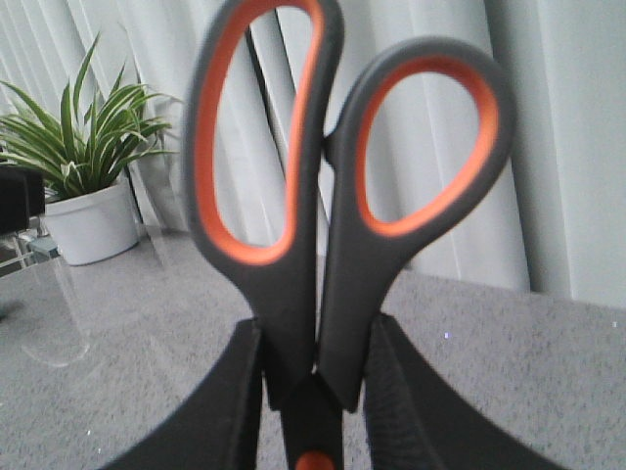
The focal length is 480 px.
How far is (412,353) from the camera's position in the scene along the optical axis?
0.09 m

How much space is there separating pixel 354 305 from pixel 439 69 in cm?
5.3

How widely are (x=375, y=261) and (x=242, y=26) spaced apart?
0.06 meters

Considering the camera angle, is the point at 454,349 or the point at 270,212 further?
the point at 270,212

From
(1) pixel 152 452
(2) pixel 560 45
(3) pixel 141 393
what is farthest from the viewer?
(3) pixel 141 393

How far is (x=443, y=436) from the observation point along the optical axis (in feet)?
0.22

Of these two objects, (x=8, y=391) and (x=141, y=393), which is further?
(x=8, y=391)

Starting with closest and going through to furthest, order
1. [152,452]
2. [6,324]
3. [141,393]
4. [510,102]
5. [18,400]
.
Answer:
[152,452]
[510,102]
[141,393]
[18,400]
[6,324]

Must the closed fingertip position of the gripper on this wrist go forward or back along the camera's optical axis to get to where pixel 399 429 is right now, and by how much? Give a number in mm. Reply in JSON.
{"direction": "back", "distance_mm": 41}

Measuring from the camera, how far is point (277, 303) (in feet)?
0.34

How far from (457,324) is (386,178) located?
21.1cm

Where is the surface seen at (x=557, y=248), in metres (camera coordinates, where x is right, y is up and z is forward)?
(0.233, -0.023, 0.468)

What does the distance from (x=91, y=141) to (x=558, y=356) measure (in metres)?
0.85

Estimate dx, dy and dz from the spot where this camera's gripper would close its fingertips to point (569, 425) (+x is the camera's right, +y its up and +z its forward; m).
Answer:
(0.162, -0.097, 0.193)

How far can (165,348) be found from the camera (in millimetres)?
530

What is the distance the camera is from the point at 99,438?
15.76 inches

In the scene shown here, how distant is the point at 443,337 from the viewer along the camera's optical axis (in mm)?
434

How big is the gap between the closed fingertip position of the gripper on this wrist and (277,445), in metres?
0.26

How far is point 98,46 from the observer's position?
96.3 cm

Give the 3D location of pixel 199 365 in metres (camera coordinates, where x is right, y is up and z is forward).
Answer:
(-0.117, -0.140, 0.478)

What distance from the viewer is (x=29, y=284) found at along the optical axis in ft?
2.93

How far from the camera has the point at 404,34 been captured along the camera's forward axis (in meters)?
0.52

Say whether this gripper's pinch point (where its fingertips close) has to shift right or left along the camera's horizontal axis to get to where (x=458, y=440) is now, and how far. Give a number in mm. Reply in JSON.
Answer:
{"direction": "right", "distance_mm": 19}

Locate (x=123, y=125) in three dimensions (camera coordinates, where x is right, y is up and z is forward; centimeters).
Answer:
(-35.6, 18.2, 89.0)

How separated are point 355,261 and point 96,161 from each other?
35.96 inches

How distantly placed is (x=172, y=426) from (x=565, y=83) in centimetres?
41.1
